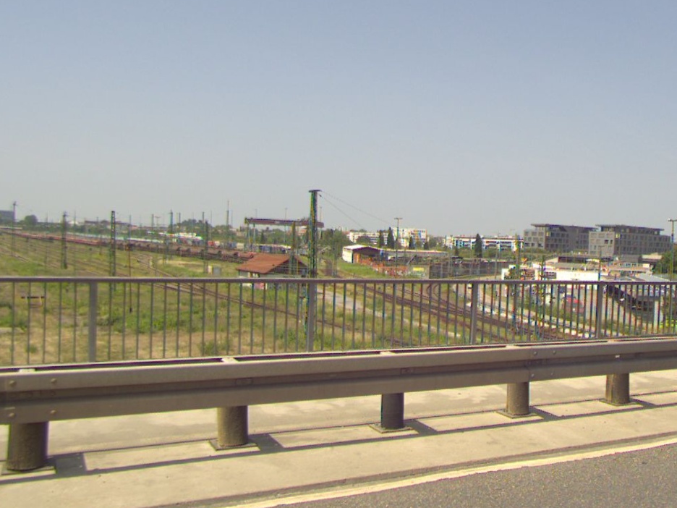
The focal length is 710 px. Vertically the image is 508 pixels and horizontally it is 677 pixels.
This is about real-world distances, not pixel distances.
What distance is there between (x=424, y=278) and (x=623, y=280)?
12.1ft

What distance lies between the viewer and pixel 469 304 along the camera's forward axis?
371 inches

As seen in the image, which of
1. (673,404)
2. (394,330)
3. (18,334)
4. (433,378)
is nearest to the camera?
(433,378)

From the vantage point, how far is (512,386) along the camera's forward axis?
6.34m

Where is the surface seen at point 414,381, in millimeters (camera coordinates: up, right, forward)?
(-976, 622, 5629)

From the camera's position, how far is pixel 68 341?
6373 centimetres

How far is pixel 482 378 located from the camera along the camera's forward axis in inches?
235

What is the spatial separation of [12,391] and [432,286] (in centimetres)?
4112

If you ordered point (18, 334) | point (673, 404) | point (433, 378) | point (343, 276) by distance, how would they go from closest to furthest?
point (433, 378)
point (673, 404)
point (343, 276)
point (18, 334)

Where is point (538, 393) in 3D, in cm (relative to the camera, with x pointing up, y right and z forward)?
(-137, 206, 709)

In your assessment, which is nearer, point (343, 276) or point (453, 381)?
point (453, 381)

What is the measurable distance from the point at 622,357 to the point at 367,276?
326 centimetres

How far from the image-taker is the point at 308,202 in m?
68.3

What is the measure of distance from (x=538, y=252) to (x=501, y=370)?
55896mm

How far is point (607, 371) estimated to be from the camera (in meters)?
7.02

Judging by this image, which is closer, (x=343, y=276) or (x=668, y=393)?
(x=668, y=393)

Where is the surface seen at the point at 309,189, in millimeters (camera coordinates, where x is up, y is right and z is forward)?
(5854, -2454, 68138)

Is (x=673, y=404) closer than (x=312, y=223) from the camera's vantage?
Yes

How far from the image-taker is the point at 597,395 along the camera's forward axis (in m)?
6.97

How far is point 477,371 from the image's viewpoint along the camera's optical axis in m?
5.88

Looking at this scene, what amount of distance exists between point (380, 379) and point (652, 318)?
24.2 feet

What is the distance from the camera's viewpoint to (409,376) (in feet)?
18.6

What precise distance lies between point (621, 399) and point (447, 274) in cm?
298
